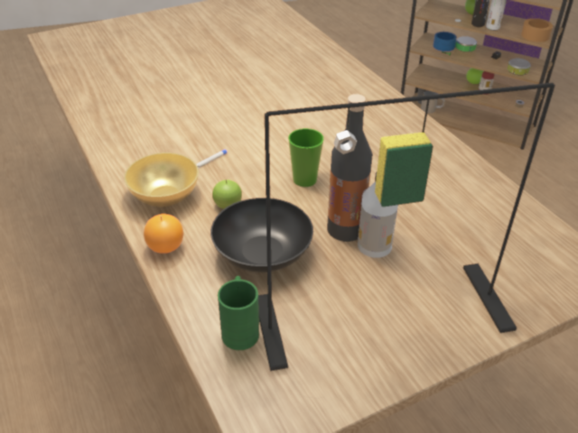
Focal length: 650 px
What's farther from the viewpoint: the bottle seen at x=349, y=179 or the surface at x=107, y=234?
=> the surface at x=107, y=234
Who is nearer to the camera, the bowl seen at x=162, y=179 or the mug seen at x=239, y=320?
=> the mug
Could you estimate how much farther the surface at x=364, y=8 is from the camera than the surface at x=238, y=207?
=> 254 cm
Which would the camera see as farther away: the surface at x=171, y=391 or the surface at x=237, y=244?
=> the surface at x=171, y=391
